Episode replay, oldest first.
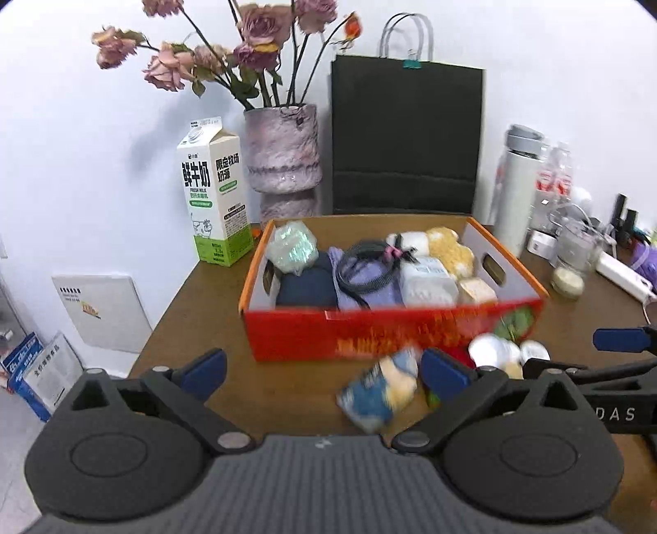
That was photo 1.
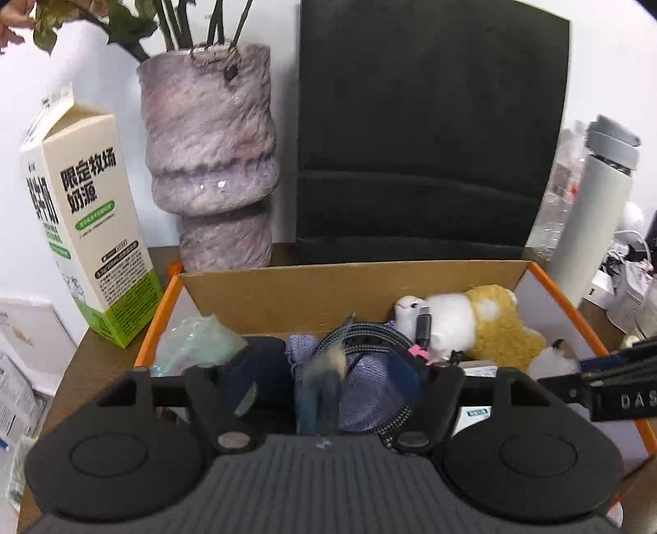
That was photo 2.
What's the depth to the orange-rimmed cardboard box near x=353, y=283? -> Looks like 9.4 inches.
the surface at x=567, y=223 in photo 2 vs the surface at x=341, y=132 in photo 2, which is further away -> The surface at x=567, y=223 in photo 2 is the farther one.
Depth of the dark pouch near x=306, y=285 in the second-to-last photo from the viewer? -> The dark pouch near x=306, y=285 in the second-to-last photo sits about 14.4 inches away.
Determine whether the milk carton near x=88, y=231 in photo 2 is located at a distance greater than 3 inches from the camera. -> Yes.
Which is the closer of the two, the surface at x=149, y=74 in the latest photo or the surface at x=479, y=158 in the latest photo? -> The closer one is the surface at x=149, y=74 in the latest photo.
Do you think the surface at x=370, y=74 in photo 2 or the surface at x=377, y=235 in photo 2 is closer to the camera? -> The surface at x=370, y=74 in photo 2 is nearer the lens.
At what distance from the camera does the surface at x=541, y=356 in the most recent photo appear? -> Around 6.9 inches.
